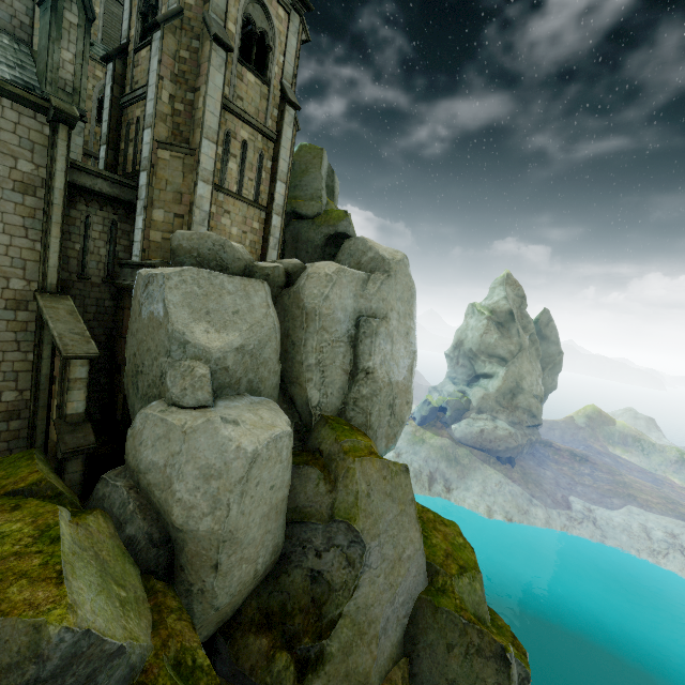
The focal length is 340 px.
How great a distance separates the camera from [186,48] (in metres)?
13.8

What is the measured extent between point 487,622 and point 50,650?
14.7m

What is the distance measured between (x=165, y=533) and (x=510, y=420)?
52.2m

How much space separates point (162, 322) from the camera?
36.2 feet

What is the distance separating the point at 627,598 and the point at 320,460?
40.2 metres

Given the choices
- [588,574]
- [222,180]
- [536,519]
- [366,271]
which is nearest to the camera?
[222,180]

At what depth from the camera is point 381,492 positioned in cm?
1255

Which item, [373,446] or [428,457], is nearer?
[373,446]

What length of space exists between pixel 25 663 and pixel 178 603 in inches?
170

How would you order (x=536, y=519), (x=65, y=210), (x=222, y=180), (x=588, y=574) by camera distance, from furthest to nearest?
(x=536, y=519), (x=588, y=574), (x=222, y=180), (x=65, y=210)

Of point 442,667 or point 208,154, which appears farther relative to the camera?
point 208,154

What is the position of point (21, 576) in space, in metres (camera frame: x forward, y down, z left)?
(5.72, 3.90, 5.35)

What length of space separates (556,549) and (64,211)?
50.9 meters

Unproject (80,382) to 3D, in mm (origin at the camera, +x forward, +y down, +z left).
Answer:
(10828, 1269, 8273)

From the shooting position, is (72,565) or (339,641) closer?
(72,565)

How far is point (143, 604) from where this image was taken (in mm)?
7977

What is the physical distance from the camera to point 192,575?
30.0 ft

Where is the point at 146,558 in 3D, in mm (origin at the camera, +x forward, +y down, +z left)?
(9016, 5677, 5170)

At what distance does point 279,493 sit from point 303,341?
580cm

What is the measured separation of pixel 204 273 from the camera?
39.8ft

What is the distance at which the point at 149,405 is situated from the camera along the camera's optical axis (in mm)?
10594

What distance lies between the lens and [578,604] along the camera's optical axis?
3234 centimetres

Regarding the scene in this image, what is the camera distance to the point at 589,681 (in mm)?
29719
